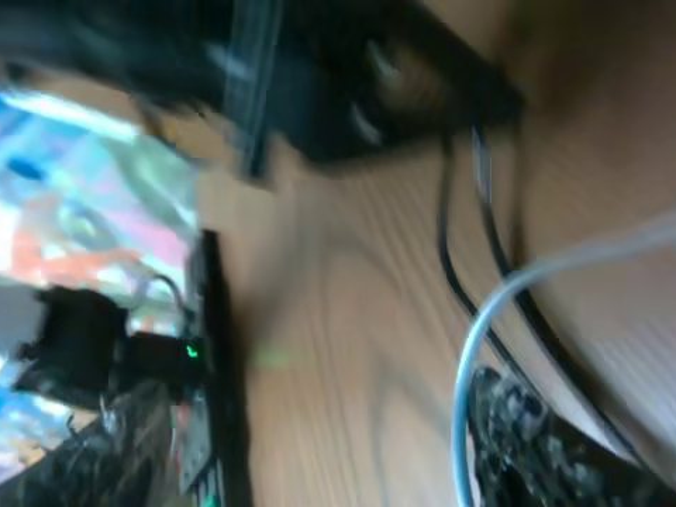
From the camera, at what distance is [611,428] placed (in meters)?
0.144

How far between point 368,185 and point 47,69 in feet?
0.629

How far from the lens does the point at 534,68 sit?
0.205m

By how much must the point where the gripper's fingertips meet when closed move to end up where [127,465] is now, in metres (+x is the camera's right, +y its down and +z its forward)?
(-0.029, 0.001, -0.020)

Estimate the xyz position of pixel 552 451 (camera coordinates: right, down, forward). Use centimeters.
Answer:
(3.0, 2.8, 6.5)

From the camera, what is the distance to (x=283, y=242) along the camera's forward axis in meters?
0.390

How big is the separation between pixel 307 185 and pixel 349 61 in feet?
0.775

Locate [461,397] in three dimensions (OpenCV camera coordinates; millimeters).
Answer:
(51, 60, 195)

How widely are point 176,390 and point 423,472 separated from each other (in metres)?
0.263

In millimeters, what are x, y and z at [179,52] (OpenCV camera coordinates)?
(-51, -65, 143)

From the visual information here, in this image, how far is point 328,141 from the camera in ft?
0.519

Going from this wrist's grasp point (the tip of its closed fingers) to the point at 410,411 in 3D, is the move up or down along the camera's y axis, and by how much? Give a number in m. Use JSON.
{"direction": "down", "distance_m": 0.040}

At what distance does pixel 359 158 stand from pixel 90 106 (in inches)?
31.44

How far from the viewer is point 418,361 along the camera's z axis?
221 millimetres

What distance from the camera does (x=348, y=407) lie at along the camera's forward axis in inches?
10.12

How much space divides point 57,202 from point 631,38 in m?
0.970

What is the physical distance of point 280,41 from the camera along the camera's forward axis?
12.2 cm

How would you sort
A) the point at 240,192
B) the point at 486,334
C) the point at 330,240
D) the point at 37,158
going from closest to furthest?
the point at 486,334 → the point at 330,240 → the point at 240,192 → the point at 37,158

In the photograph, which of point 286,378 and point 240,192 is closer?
point 286,378

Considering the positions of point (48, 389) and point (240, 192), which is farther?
point (240, 192)

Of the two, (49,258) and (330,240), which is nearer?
(330,240)

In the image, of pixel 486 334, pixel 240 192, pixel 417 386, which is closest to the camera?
pixel 486 334

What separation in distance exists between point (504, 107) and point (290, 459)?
242 millimetres

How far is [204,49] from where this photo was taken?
0.143m

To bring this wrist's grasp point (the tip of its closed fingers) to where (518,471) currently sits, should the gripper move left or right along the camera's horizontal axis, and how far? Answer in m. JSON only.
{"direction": "right", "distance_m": 0.037}

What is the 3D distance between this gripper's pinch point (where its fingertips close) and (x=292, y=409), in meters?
0.227

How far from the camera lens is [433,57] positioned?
0.504 ft
